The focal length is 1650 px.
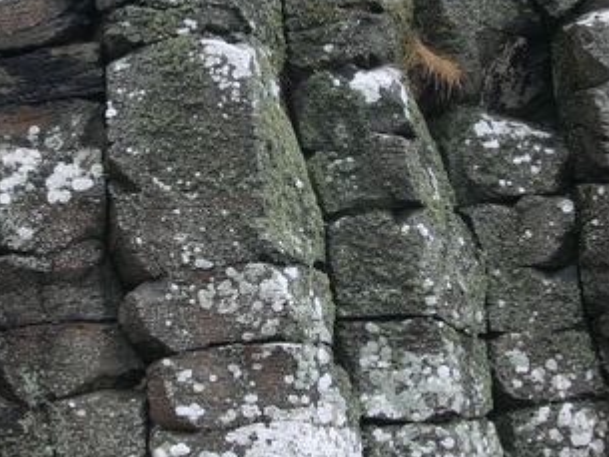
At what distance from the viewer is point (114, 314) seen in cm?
899

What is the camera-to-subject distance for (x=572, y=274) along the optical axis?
399 inches

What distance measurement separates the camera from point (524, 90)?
1057cm

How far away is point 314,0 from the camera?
983 centimetres

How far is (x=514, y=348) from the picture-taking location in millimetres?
10019

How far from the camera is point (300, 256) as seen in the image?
29.3 feet

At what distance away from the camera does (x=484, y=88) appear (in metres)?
10.5

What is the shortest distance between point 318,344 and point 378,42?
1.99m

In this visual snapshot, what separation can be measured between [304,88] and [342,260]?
107 cm

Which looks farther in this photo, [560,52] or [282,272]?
[560,52]

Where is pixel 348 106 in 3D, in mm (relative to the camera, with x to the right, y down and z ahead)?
(256, -712, 9609)

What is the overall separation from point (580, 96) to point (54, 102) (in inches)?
128

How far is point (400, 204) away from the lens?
31.2 ft

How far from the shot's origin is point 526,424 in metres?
9.89

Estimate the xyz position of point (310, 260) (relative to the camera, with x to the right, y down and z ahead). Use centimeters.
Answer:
(3, 17, 906)

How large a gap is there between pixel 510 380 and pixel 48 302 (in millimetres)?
2839

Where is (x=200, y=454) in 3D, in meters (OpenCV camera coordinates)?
(-0.54, 1.16, 8.56)

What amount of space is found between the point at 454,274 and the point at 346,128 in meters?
1.06

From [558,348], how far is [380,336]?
1.28 m
